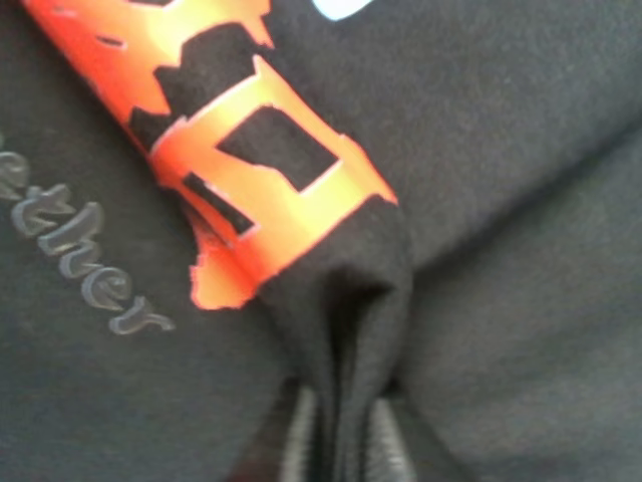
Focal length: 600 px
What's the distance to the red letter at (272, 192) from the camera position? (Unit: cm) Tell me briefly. Looks like 10.3 cm.
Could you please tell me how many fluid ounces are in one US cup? There are 8 US fluid ounces in one US cup.
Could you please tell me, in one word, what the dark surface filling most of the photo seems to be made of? Fabric
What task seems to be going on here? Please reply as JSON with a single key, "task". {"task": "gripping or pinching a piece of dark printed cloth"}
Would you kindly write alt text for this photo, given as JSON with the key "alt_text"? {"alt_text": "Close-up of dark cloth with bright orange-red printed shapes and raised script lettering, bunched into a fold near the bottom edge"}
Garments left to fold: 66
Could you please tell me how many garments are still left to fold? There are 66 garments left to fold.
